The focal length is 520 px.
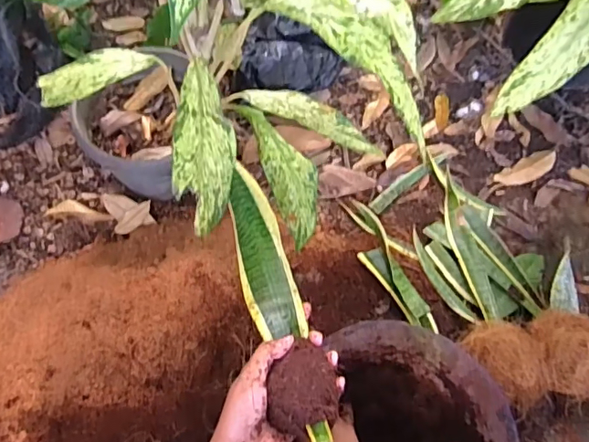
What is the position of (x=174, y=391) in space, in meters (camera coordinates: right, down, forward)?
(-0.173, 0.245, 0.737)

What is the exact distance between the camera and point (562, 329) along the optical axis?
769 millimetres

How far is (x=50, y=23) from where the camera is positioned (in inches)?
40.01

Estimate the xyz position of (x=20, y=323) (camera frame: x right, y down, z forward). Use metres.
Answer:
(-0.422, 0.158, 0.779)

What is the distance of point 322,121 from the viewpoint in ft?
2.708

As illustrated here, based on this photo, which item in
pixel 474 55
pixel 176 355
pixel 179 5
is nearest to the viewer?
pixel 179 5

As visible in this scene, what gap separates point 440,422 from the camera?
659 mm

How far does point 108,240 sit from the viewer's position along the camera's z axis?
0.907m

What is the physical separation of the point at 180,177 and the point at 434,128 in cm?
65.0

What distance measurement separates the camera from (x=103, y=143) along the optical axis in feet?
2.768

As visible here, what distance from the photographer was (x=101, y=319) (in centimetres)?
75.1

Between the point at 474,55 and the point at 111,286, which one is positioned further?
the point at 474,55

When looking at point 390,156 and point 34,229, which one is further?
point 390,156

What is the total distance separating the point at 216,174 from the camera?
0.591m

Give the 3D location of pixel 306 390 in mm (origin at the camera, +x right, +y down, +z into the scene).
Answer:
(9, 146, 448)

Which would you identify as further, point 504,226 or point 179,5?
point 504,226

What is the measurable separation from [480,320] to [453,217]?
20.3 centimetres

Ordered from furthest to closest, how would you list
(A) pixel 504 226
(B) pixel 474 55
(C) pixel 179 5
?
(B) pixel 474 55, (A) pixel 504 226, (C) pixel 179 5

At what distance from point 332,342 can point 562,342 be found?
36.7 centimetres

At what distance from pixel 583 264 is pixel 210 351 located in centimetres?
65.4

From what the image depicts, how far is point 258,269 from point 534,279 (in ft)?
1.832

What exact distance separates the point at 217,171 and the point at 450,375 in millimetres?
365

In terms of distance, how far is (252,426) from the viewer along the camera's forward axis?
43.0 cm
